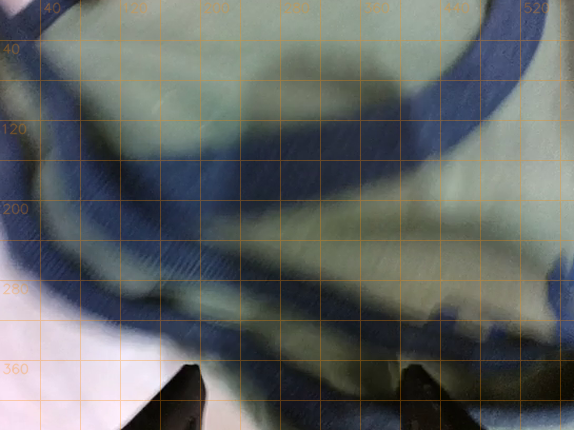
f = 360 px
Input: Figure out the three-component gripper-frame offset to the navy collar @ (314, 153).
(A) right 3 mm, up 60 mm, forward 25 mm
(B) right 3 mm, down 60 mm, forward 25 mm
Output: (A)
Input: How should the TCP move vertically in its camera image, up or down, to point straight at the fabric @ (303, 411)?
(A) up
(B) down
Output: (B)
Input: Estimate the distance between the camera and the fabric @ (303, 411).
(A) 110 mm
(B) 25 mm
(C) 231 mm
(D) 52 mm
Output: (A)
